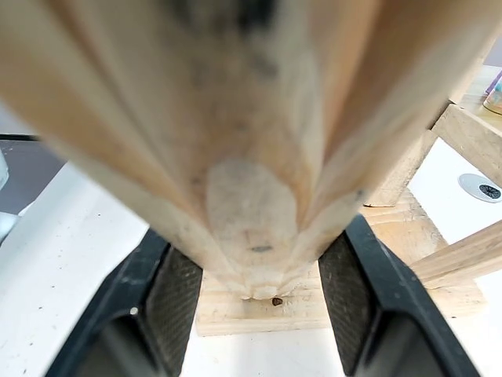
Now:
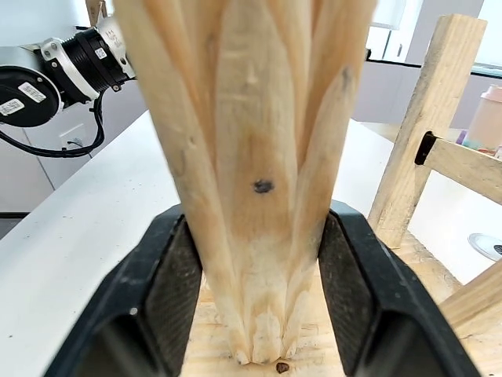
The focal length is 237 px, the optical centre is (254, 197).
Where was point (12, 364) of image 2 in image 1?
[102, 239]
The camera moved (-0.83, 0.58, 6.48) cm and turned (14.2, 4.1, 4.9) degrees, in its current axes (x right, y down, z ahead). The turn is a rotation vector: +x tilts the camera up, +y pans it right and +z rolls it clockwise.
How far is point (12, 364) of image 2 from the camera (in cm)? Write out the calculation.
Same point in image 1: (102, 239)
Lens distortion: too large to triangulate
Estimated depth ≈ 15.1 cm
